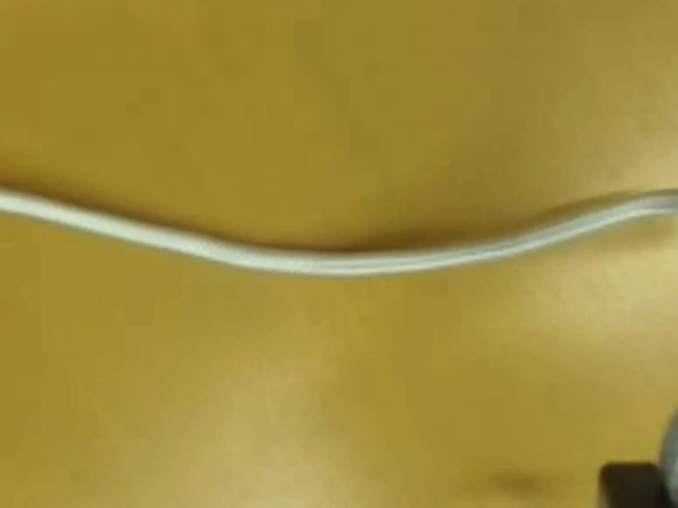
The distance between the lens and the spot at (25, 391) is 36.3 cm.
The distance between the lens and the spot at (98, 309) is 36.1 cm.
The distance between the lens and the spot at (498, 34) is 35.0 cm.
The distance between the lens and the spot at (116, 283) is 36.0 cm.
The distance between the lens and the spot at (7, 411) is 36.4 cm.
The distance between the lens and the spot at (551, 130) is 35.0 cm.
